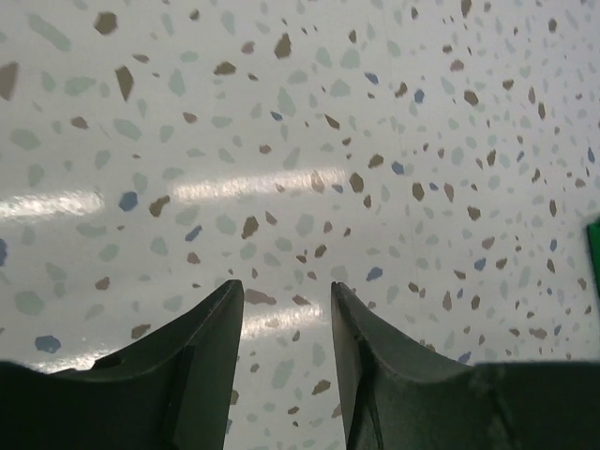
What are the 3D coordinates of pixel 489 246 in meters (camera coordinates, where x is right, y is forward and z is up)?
(0.205, 0.405, -0.020)

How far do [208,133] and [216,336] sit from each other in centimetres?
23.2

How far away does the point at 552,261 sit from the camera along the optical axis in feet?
1.45

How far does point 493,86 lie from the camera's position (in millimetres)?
413

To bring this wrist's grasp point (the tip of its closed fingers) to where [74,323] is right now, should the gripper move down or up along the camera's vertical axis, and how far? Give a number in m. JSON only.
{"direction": "down", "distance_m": 0.045}

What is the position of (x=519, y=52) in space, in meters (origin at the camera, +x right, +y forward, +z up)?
(0.254, 0.429, 0.209)

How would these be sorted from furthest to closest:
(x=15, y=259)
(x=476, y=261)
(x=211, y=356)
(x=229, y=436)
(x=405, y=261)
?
(x=476, y=261), (x=405, y=261), (x=229, y=436), (x=15, y=259), (x=211, y=356)

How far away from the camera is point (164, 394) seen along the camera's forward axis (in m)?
0.06

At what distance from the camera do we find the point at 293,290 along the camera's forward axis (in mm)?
321

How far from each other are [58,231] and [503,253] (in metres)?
0.43

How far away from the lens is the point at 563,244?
0.45m

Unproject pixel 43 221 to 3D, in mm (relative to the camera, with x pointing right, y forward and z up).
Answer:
(-185, 255, 4)

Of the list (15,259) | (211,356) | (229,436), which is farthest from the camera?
(229,436)

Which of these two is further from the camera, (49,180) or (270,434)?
(270,434)

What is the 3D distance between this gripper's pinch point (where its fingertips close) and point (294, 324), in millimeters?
182

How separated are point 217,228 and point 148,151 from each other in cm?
7.9

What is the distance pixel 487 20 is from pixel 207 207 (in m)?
0.38

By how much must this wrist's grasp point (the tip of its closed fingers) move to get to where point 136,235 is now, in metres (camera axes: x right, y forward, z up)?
(-0.121, 0.128, 0.019)

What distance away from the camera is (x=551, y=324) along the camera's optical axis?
1.435ft

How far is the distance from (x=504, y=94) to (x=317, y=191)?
266 millimetres

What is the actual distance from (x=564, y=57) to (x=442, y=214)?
0.932 ft

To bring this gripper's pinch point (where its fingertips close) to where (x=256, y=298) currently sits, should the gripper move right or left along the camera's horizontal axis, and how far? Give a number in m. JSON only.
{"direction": "left", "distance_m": 0.034}

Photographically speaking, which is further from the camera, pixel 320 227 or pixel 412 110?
pixel 412 110

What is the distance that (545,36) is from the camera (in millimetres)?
446

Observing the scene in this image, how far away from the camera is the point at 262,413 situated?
30.8 centimetres

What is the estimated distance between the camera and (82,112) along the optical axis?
26.6 cm

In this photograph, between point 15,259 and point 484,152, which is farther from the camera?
point 484,152
